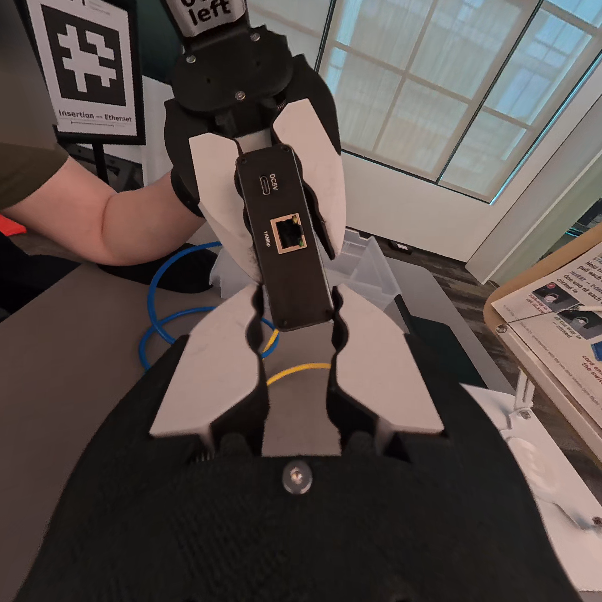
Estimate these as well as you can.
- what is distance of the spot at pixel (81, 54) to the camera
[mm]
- about 570mm
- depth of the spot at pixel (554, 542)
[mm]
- about 273mm
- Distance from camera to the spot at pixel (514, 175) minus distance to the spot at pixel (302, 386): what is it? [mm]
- about 2310mm
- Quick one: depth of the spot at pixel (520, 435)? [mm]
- about 371mm
